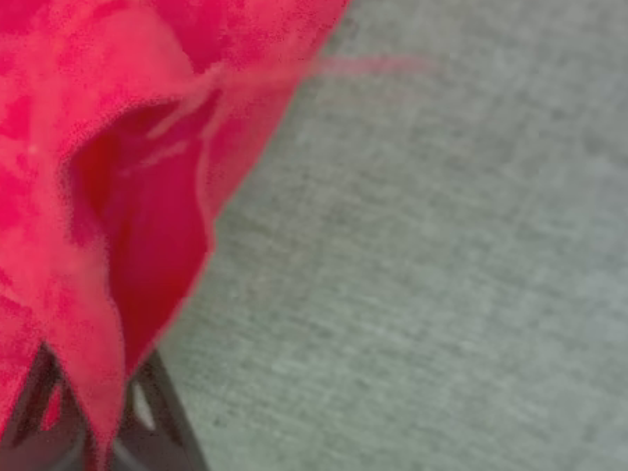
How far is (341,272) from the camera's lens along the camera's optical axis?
112mm

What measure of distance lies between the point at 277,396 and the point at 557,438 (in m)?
0.044

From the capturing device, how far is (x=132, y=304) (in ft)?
0.317

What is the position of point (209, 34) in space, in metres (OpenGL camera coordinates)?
(-0.015, 0.029, -0.101)

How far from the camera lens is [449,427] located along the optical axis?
0.119 meters

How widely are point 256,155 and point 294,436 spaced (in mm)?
47

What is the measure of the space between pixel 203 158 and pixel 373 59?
0.029 metres

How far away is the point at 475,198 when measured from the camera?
0.113 m

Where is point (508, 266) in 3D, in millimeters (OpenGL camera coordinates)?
(28, -5, -116)

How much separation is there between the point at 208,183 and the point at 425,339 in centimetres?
4.2

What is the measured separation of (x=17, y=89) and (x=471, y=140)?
6.7 centimetres

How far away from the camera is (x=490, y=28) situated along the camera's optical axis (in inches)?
4.35

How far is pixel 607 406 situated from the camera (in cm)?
12.2

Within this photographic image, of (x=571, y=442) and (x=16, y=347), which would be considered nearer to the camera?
(x=16, y=347)

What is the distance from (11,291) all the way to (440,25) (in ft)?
0.240

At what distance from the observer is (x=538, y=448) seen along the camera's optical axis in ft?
0.398

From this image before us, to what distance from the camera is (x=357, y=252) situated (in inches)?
4.41

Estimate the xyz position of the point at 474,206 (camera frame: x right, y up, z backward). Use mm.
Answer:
(22, 4, -114)

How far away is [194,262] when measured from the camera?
3.86 inches
